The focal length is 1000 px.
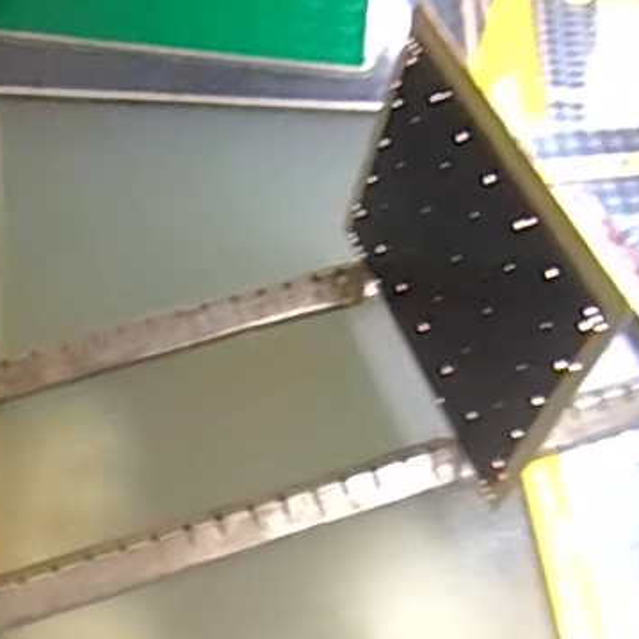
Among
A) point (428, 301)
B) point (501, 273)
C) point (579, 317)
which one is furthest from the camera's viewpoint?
point (428, 301)

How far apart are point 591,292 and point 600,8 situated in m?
0.517

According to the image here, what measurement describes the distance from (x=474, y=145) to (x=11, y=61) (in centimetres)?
46.1

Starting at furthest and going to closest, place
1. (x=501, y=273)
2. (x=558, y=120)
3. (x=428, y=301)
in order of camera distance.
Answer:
(x=558, y=120), (x=428, y=301), (x=501, y=273)

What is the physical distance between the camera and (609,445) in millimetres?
639

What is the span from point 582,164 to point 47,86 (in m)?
0.432

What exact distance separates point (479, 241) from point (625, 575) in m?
0.216

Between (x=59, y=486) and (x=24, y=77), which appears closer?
(x=59, y=486)

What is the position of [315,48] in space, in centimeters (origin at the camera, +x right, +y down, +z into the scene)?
(-0.3, -23.3, 87.4)

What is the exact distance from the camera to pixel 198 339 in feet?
2.180

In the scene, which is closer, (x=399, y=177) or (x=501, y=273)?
(x=501, y=273)

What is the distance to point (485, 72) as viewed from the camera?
82.0 cm

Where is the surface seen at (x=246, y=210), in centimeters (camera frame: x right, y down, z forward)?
(-6.4, -9.5, 88.0)

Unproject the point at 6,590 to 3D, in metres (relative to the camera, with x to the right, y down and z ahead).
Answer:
(-0.173, 0.150, 0.543)

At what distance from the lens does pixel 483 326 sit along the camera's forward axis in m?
0.562

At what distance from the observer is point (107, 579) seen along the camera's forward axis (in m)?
0.557

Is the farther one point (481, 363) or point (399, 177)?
point (399, 177)

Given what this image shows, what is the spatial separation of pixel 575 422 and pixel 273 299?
8.33 inches

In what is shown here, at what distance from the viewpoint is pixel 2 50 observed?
2.753 ft

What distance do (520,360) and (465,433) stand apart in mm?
80

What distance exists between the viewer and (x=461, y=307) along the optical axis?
1.911 feet

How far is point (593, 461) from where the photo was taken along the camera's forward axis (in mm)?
631

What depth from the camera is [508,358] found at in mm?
540
